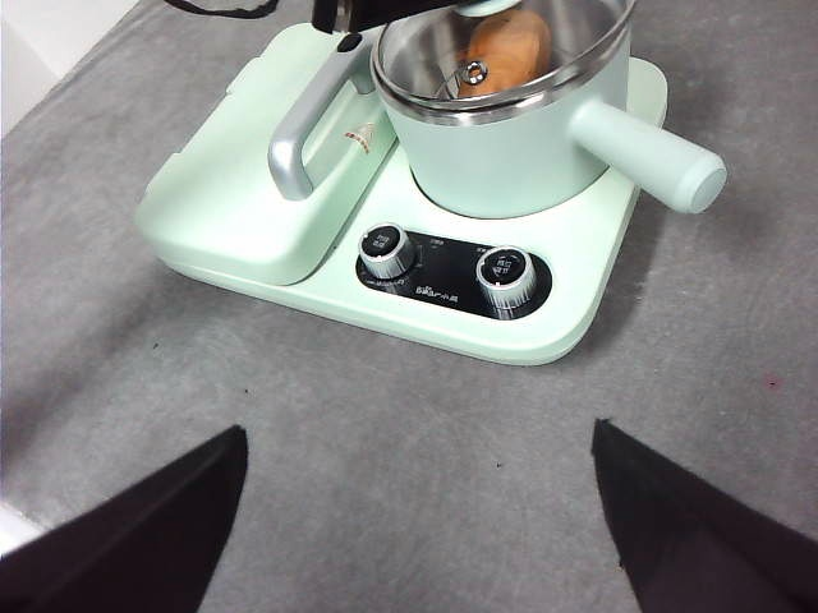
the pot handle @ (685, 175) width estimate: 1 inch
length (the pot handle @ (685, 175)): 3 inches
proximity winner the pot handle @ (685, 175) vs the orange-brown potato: The pot handle
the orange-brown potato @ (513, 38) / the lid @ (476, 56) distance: 1 inch
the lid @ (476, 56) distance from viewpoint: 14 inches
